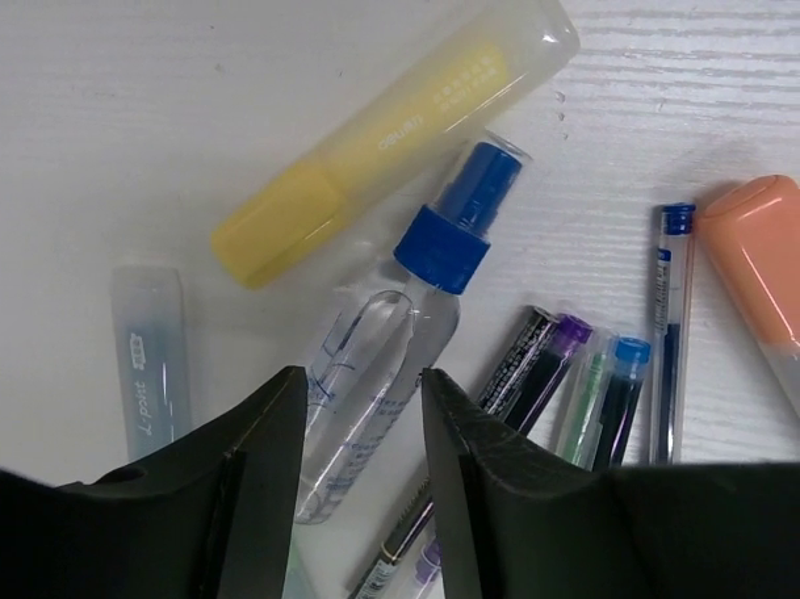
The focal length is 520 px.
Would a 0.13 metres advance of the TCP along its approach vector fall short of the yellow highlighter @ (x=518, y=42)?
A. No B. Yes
A.

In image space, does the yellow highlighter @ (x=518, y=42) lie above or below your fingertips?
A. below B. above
B.

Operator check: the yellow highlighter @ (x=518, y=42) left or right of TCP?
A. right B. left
A.

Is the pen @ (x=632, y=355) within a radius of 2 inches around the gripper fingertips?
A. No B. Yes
A.

